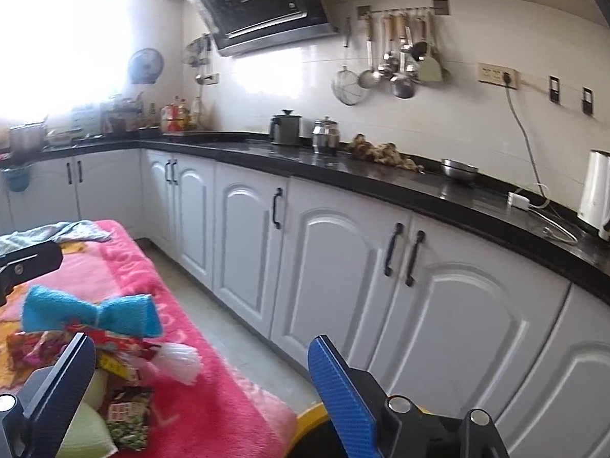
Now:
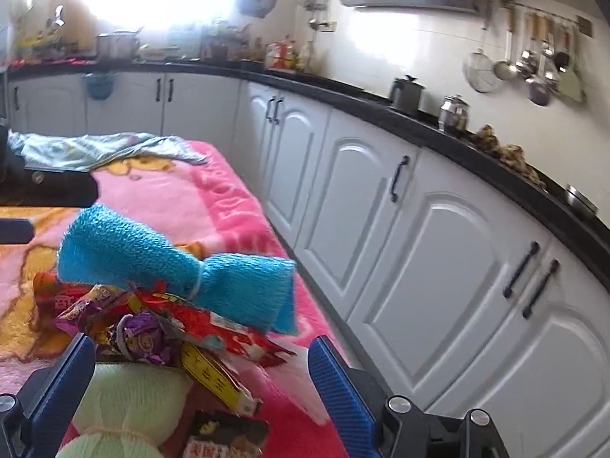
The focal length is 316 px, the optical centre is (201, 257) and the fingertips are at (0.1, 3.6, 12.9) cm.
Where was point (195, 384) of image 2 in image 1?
[108, 374]
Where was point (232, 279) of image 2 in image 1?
[115, 311]
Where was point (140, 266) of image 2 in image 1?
[64, 313]
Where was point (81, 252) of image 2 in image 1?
[34, 312]
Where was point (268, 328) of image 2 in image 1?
[142, 334]
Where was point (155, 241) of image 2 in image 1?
[69, 299]
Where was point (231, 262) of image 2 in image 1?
[113, 302]
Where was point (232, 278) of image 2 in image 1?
[115, 311]
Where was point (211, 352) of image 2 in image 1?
[111, 352]
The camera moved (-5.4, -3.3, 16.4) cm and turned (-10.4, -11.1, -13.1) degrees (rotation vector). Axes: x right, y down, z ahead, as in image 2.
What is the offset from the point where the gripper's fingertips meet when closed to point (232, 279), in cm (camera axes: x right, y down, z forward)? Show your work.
Match in image 1: (115, 311)
Lens distortion: too large to triangulate
Estimated depth ≈ 19.9 cm
Right of the camera = (x - centre x) * depth / focal length = (232 - 201) * 19.9 / 316 = 2.0 cm
Down from the camera = (y - centre y) * depth / focal length = (279 - 257) * 19.9 / 316 = 1.4 cm
Offset = (right, down, depth) - fingertips = (2.0, 1.4, 19.9) - (0.1, 3.6, 12.9) = (1.9, -2.2, 7.0) cm
If I closed now, would that point be between the fingertips? no
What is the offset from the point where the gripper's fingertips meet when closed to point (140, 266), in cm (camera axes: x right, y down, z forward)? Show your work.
Match in image 1: (64, 313)
Lens distortion: too large to triangulate
Estimated depth ≈ 17.9 cm
Right of the camera = (x - centre x) * depth / focal length = (140 - 201) * 17.9 / 316 = -3.5 cm
Down from the camera = (y - centre y) * depth / focal length = (266 - 257) * 17.9 / 316 = 0.5 cm
Offset = (right, down, depth) - fingertips = (-3.5, 0.5, 17.9) - (0.1, 3.6, 12.9) = (-3.6, -3.1, 5.0) cm
If I closed now, would that point be between the fingertips? no
